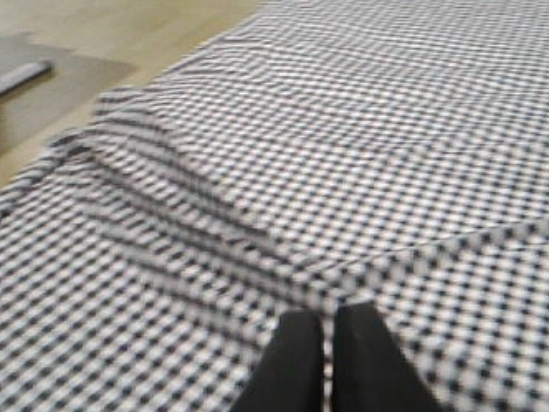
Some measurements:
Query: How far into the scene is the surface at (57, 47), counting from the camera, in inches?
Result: ~113.6 inches
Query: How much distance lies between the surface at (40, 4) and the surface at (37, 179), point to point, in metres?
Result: ~2.445 metres
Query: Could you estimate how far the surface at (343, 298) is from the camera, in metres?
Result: ~0.785 metres
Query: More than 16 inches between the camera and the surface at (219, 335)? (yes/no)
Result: Yes
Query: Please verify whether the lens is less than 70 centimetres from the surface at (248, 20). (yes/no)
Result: No
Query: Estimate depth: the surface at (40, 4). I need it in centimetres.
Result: ~329.8 centimetres
